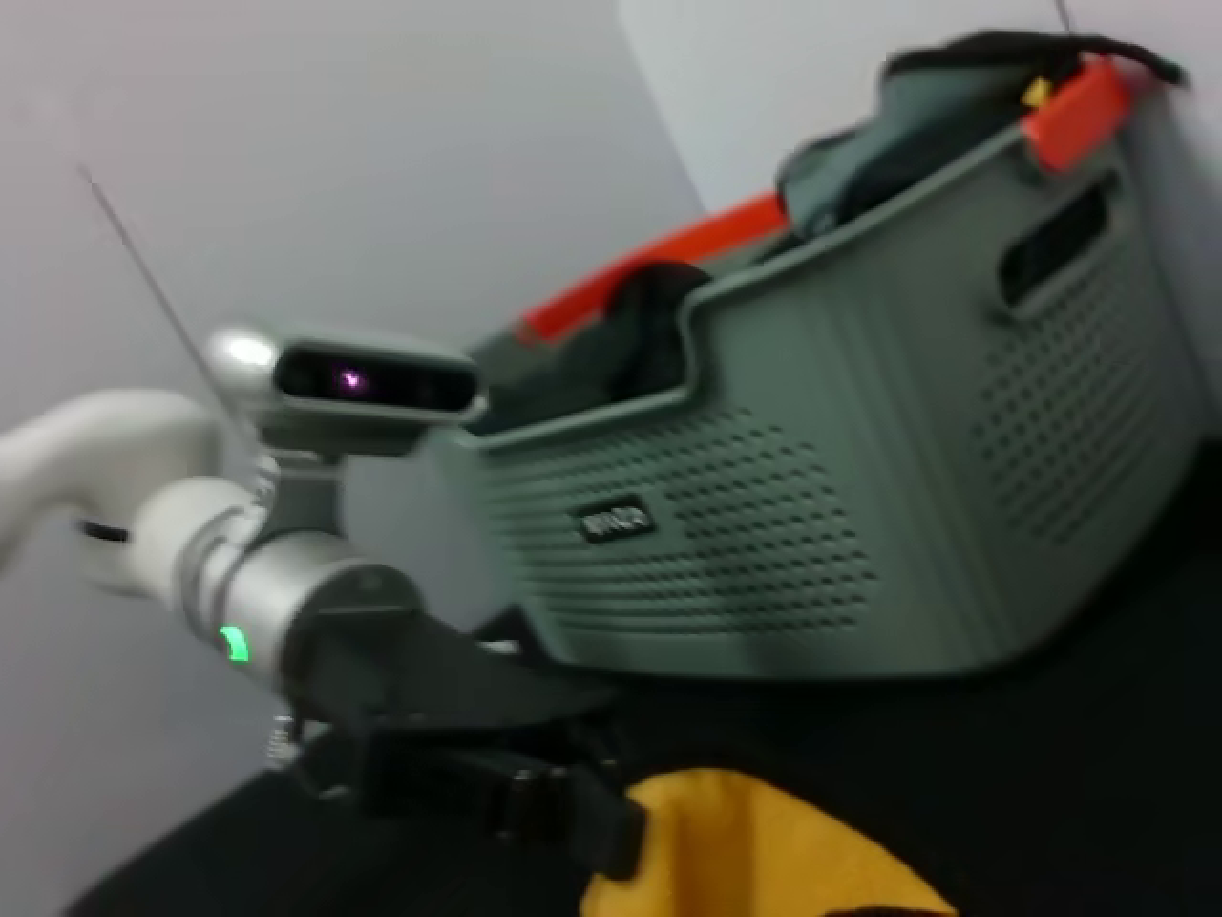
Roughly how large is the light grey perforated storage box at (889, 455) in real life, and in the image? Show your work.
True span ≈ 37.0 cm
Opposite edges: (543, 633), (1172, 310)
Apparent span = sqrt((1172 - 543)^2 + (633 - 310)^2) = 707 px
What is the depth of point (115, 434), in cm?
47.0
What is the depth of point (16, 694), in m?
0.72
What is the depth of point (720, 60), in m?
0.83
